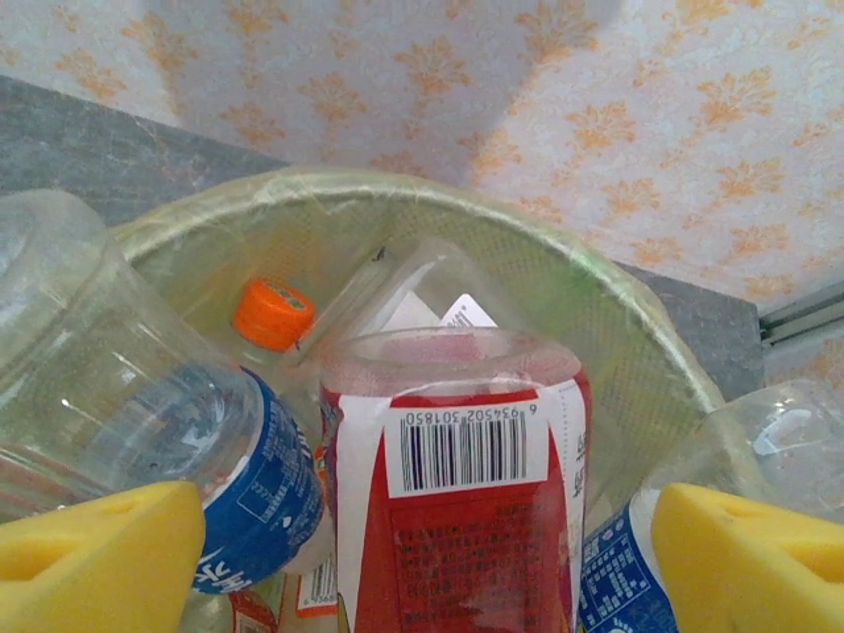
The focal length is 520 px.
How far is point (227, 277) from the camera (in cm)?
19.9
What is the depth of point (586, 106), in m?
0.400
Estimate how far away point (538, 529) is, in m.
0.110
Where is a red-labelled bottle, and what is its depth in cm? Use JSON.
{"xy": [455, 528], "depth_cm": 10.5}
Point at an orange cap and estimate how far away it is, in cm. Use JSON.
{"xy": [273, 314], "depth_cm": 20.9}
